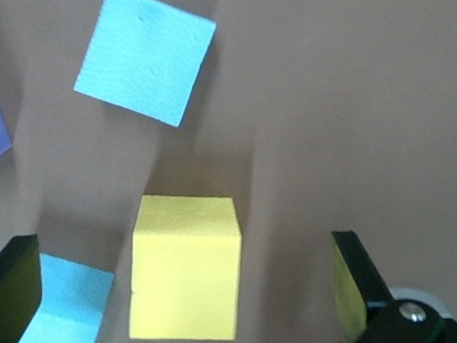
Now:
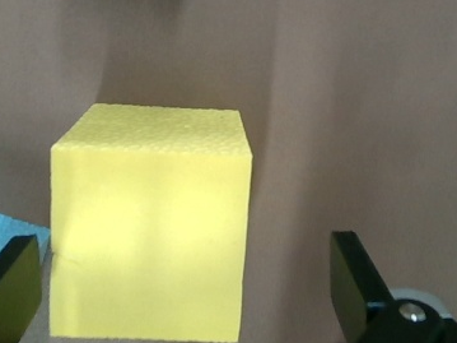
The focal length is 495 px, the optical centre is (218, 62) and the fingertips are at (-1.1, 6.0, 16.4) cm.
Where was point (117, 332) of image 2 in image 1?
[167, 335]
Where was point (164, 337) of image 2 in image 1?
[193, 337]
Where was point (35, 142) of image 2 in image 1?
[105, 218]
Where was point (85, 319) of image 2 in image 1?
[149, 327]
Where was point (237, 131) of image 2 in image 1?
[231, 217]
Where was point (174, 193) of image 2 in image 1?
[198, 258]
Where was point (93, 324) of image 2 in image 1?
[153, 330]
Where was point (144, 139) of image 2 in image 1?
[180, 226]
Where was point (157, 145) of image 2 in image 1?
[188, 231]
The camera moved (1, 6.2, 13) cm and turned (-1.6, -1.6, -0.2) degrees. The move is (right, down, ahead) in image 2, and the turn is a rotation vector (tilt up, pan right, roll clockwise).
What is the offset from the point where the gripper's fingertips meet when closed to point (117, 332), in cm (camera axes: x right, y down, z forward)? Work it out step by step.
In image 1: (167, 335)
Lens distortion: small
With the camera's turn undone = (167, 335) rotated by (1.6, 1.6, 0.2) degrees = (181, 316)
Disparity in x = 181 − 117 = 64 px
Pixels from centre = 181 − 218 = -37 px
Depth = (focal length × move right − pixels from centre × move ahead) / disparity = (495 × 1 − (-37) × 13) / 64 = (495 − (-481)) / 64 = 976 / 64 = 15.2 cm
Right of the camera = (x − centre x) × depth / focal length = (117 − 218) × 15.2 / 495 = -3.1 cm
Down from the camera = (y − centre y) × depth / focal length = (332 − 62) × 15.2 / 495 = 8.3 cm
From the fingertips = (right, down, depth) − fingertips = (-3.1, 8.3, 15.2) − (-1.1, 6.0, 16.4) = (-2.0, 2.3, -1.2) cm
Between the fingers? no
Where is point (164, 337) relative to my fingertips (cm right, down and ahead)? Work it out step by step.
In image 1: (193, 337)
Lens distortion: small
With the camera's turn undone = (193, 337) rotated by (1.6, 1.6, 0.2) degrees = (206, 319)
Disparity in x = 206 − 164 = 42 px
Pixels from centre = 206 − 218 = -12 px
Depth = (focal length × move right − pixels from centre × move ahead) / disparity = (495 × 1 − (-12) × 13) / 42 = (495 − (-156)) / 42 = 651 / 42 = 15.5 cm
Right of the camera = (x − centre x) × depth / focal length = (164 − 218) × 15.5 / 495 = -1.7 cm
Down from the camera = (y − centre y) × depth / focal length = (337 − 62) × 15.5 / 495 = 8.6 cm
From the fingertips = (right, down, depth) − fingertips = (-1.7, 8.6, 15.5) − (-1.1, 6.0, 16.4) = (-0.6, 2.6, -0.9) cm
Between the fingers? no
